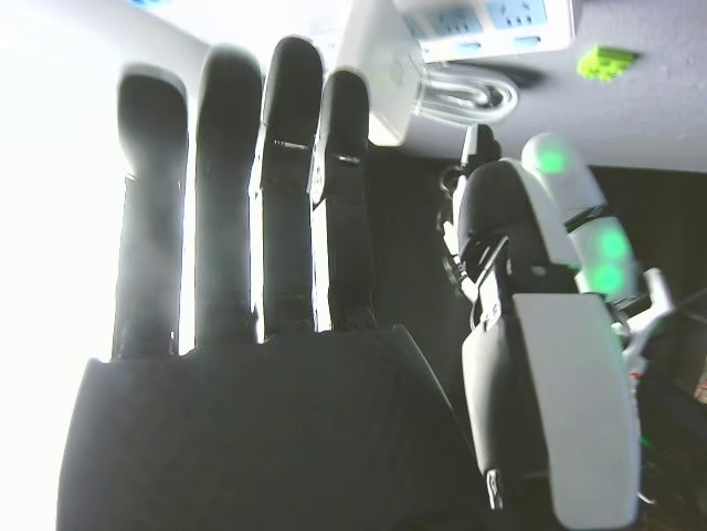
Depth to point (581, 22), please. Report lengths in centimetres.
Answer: Point (581, 22) appears at a camera distance of 28.2 centimetres.
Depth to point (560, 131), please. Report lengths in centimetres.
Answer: Point (560, 131) appears at a camera distance of 48.1 centimetres.
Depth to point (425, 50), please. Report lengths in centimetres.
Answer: Point (425, 50) appears at a camera distance of 29.3 centimetres.
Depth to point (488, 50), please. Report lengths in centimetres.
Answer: Point (488, 50) appears at a camera distance of 27.5 centimetres.
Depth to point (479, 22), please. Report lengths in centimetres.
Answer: Point (479, 22) appears at a camera distance of 24.8 centimetres.
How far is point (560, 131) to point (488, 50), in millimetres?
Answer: A string stretched from point (560, 131) to point (488, 50) would measure 275 millimetres.
